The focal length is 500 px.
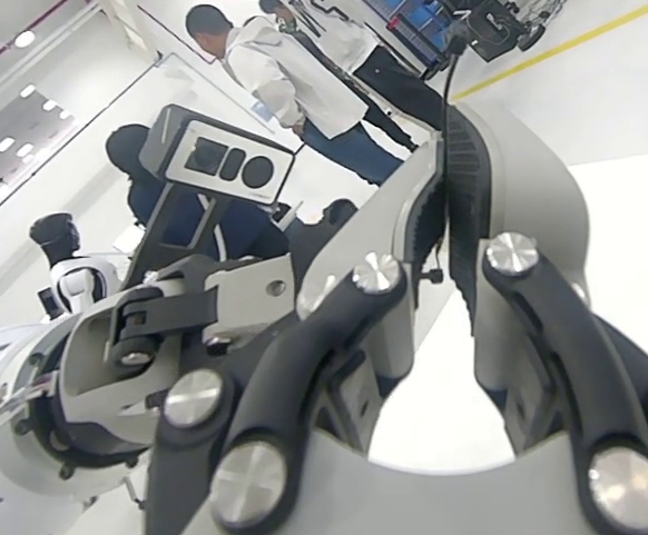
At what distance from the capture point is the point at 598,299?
16.21 inches

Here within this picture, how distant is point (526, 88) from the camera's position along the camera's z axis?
291.2 cm

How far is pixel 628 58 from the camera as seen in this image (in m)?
1.964

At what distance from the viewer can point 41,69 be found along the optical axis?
6569mm

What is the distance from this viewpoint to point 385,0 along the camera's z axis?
4717 millimetres

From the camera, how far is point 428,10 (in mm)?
4667

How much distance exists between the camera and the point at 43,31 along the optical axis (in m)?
6.487

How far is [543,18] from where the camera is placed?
10.943 feet

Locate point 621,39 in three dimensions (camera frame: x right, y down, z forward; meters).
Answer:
(1.518, -1.144, 2.108)

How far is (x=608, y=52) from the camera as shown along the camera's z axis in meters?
2.162
